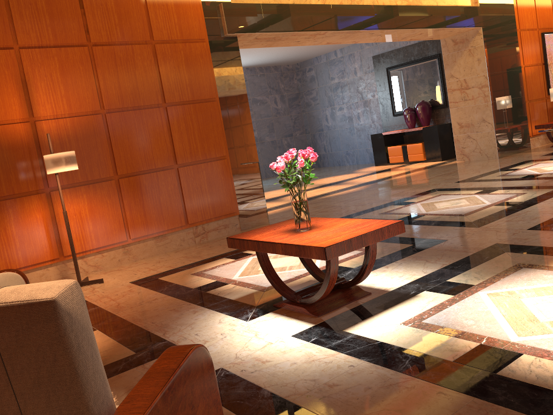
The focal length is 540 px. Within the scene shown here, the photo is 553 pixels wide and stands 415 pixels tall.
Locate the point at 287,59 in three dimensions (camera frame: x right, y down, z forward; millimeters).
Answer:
(323, -4486, 16199)

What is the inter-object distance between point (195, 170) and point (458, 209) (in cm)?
340

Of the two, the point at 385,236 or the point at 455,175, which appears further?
the point at 455,175

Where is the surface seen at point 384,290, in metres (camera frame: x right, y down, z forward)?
(0.79, 0.60, 3.93)

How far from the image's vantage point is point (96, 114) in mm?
6432

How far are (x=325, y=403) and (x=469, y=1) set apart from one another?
10.4 m

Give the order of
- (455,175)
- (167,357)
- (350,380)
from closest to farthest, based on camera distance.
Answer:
(167,357)
(350,380)
(455,175)

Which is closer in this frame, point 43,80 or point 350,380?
point 350,380

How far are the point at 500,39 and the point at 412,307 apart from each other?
965 centimetres

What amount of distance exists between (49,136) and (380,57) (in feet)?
35.6

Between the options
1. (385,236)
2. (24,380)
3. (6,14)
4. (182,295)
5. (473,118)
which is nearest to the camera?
(24,380)

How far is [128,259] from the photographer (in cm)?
671

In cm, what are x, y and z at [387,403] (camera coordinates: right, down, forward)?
(49, 86, 238)

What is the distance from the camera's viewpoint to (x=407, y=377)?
2.58 metres

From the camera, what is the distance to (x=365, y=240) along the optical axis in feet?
11.2

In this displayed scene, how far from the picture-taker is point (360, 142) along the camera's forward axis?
625 inches

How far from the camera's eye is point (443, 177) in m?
9.72

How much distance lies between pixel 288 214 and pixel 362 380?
19.3 ft

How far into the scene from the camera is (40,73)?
605cm

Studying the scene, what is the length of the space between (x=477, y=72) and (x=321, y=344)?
9649 mm

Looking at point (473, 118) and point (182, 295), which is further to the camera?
point (473, 118)

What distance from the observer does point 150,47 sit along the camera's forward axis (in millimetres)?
6789

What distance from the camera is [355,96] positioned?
1564 cm
